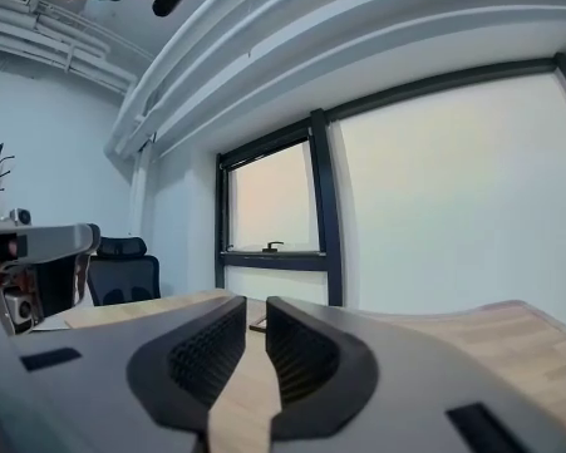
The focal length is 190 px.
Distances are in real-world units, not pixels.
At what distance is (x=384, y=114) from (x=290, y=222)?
86.3cm

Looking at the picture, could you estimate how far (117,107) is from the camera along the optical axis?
4.757ft

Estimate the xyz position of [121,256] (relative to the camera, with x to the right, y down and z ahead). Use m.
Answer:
(-1.085, 0.239, 1.004)

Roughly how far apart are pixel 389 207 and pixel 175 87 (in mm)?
1476

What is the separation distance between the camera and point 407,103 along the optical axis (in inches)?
33.38

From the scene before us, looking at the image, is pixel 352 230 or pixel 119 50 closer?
pixel 352 230

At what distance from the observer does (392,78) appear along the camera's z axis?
76.1 cm

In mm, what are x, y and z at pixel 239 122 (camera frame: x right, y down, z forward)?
(-274, -679, 1086)

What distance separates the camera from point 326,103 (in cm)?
97.6

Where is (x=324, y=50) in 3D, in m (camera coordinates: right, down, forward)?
(0.255, -0.906, 0.747)

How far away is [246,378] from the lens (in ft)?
1.078

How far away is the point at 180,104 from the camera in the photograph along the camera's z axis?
101.4 cm

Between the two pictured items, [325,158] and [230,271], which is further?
[230,271]

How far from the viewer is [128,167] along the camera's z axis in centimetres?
167.3

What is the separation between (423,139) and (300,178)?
29.08 inches

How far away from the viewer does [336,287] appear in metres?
0.959

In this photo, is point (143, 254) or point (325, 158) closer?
point (325, 158)

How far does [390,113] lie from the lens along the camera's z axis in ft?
2.956

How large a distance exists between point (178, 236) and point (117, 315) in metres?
0.878

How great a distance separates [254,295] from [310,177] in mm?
907

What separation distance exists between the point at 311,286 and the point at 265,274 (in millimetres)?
337
